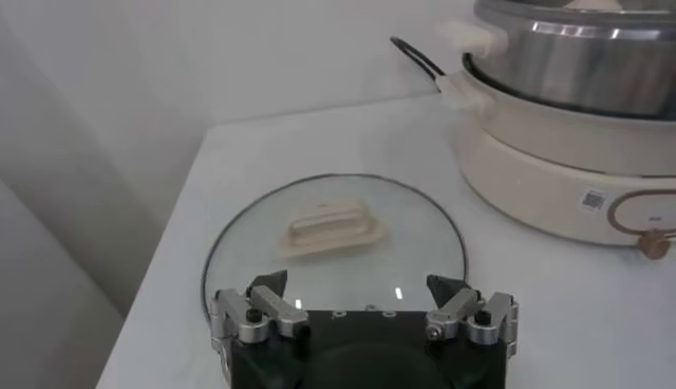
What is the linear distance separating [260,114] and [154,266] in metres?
0.35

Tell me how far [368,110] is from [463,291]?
496 mm

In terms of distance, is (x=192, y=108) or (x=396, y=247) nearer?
(x=396, y=247)

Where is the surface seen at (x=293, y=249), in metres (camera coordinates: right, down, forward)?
(-0.046, 0.050, 0.354)

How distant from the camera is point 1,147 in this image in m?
0.62

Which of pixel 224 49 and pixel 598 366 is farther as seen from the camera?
pixel 224 49

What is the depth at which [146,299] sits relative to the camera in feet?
1.17

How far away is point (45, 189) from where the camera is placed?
68.2 cm

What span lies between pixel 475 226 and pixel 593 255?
112 millimetres

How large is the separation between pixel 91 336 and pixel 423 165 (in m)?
0.70

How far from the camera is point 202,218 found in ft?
1.48

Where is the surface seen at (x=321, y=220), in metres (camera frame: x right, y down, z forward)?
(-0.016, 0.020, 0.343)

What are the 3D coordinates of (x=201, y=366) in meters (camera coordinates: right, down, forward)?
(-0.116, 0.140, 0.294)

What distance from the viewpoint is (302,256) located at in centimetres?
37.1

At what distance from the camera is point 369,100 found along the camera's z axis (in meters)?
0.66

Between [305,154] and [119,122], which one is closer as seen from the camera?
[305,154]

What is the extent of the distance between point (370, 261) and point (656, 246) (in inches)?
10.27

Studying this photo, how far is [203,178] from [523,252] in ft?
1.43

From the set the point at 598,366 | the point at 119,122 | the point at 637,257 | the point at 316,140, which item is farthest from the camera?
the point at 119,122

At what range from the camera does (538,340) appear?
0.28m

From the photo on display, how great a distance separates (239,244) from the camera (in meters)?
0.40

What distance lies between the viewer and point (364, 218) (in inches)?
13.71

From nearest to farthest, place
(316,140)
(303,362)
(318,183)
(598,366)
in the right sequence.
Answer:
(303,362), (598,366), (318,183), (316,140)
